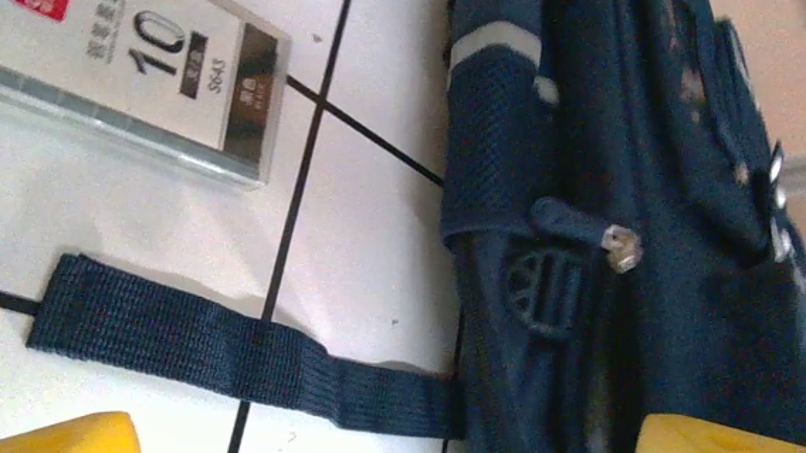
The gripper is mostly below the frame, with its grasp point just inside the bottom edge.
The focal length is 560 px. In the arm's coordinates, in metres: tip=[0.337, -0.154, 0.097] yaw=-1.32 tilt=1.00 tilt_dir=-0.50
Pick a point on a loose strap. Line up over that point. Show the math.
Loose strap: at (240, 354)
Going straight down, the gripper lands at: (152, 407)
Gap right in the picture ≈ 0.025 m
Gap up in the picture ≈ 0.013 m
Picture right, in the arm's axes = (cos(yaw), sin(yaw)) = (cos(-1.32), sin(-1.32)) = (0.248, -0.969)
Picture up, in the arm's axes = (-sin(yaw), cos(yaw)) = (0.969, 0.248)
Move = gap right * picture right + gap up * picture up = 0.025 * (0.248, -0.969) + 0.013 * (0.969, 0.248) = (0.019, -0.021) m
New position = tip + move = (0.337, -0.154) + (0.019, -0.021) = (0.356, -0.175) m
Distance to move = sqrt(0.019^2 + (-0.021)^2) = 0.028 m
Lined up already (within 0.02 m)? 0.028 >= 0.02, so no
